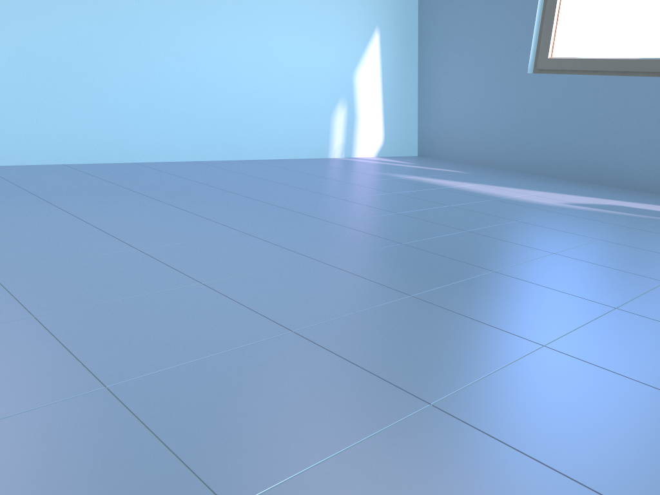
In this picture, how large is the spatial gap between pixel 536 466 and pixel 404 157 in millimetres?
4112

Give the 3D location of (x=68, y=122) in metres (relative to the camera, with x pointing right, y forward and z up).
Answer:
(-1.41, 3.08, 0.68)

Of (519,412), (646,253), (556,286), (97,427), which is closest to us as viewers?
(97,427)

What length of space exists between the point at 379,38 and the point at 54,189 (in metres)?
2.93

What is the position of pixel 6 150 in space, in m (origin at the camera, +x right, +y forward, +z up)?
(-1.65, 2.92, 0.50)

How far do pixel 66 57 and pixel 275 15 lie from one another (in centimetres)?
140

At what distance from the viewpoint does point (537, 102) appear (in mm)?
4125

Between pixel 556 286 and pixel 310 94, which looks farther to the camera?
pixel 310 94

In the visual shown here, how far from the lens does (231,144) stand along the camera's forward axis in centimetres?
375

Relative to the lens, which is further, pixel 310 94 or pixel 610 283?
pixel 310 94

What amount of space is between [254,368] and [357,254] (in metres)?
0.82

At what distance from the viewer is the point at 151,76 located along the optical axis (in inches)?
130

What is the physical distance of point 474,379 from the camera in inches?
40.4

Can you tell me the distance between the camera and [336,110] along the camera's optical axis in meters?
4.26

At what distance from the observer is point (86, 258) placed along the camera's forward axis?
1545 millimetres

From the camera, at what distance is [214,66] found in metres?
3.54

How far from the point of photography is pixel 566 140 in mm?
4007

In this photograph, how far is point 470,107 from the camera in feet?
14.8

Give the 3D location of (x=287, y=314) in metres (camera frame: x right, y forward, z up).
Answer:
(-0.09, 1.26, -0.15)

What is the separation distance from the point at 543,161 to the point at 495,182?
754mm

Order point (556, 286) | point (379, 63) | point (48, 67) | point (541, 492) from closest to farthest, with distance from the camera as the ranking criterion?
point (541, 492) → point (556, 286) → point (48, 67) → point (379, 63)

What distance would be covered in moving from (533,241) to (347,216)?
0.72m

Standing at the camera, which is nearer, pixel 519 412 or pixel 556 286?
pixel 519 412
